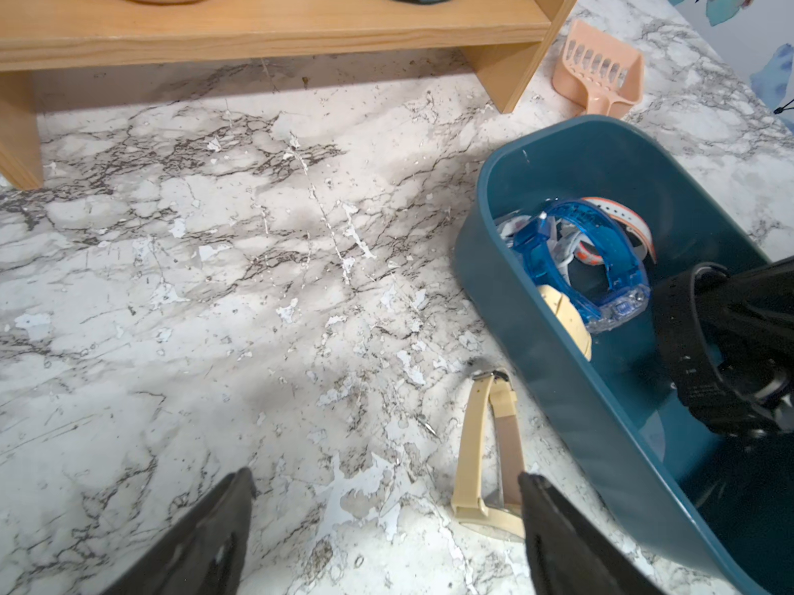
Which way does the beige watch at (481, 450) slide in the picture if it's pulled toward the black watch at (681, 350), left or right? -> right
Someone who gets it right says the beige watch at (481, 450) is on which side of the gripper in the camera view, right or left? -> right
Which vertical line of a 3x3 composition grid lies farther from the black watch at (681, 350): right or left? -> left
